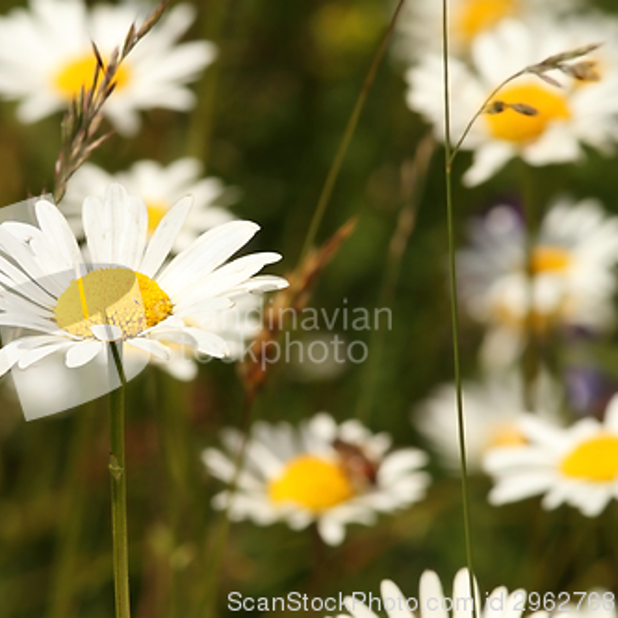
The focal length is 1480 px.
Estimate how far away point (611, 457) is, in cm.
28.9
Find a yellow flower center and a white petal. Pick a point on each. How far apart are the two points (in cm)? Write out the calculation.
Yellow flower center: pixel (112, 303), depth ≈ 21.2 cm
White petal: pixel (206, 253), depth ≈ 22.0 cm
Difference across the image ≈ 1.6 cm
Depth difference = 22.0 - 21.2 = 0.8 cm
Straight-line distance = √(difference across the image² + depth difference²) = √(1.6² + 0.8²) = 1.8 cm
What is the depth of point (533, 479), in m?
0.296
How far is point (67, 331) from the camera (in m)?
0.211
